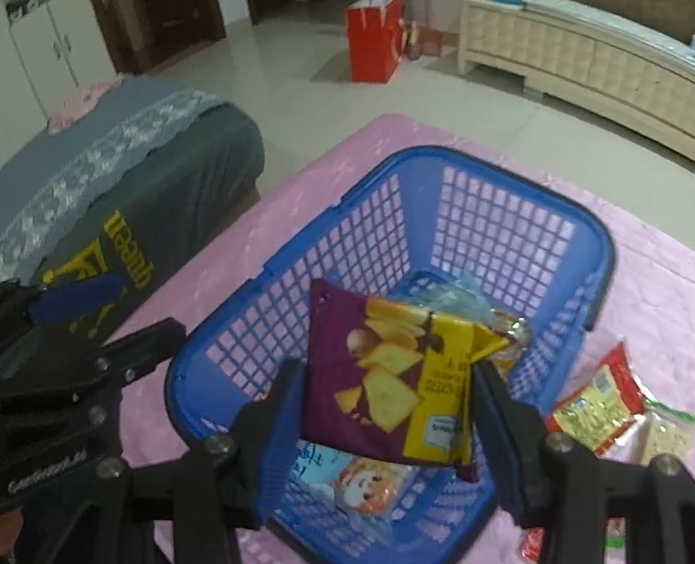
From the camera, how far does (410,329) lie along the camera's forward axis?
0.370 feet

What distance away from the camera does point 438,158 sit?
0.940ft

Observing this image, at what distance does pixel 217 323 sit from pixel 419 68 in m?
1.772

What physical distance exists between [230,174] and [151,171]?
158mm

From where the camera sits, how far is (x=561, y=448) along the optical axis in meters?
0.067

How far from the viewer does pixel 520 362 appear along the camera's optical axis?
302mm

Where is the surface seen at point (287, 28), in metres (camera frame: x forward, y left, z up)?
(2.256, 0.461, 1.746)

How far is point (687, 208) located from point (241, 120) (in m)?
1.386

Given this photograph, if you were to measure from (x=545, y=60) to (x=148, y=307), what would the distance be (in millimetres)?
1582

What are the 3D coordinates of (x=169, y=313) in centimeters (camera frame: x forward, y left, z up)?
(38.5, 19.3, -3.5)

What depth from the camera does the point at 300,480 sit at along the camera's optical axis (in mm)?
205

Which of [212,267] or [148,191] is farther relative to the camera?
[148,191]

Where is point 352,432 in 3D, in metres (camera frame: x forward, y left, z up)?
(0.109, -0.001, -0.045)

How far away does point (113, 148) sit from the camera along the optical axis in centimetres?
63.0

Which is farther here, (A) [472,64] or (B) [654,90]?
(A) [472,64]

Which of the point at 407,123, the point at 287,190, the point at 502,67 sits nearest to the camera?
the point at 287,190

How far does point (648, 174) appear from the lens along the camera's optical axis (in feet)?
3.390

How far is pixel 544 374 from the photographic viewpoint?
19.1cm

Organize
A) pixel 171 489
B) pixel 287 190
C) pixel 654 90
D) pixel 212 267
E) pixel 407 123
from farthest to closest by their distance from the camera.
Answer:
1. pixel 654 90
2. pixel 407 123
3. pixel 287 190
4. pixel 212 267
5. pixel 171 489

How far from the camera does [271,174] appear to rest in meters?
1.246

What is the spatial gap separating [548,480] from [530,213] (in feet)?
0.780

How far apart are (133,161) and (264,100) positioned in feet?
3.816

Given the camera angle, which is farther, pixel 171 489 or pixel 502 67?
pixel 502 67
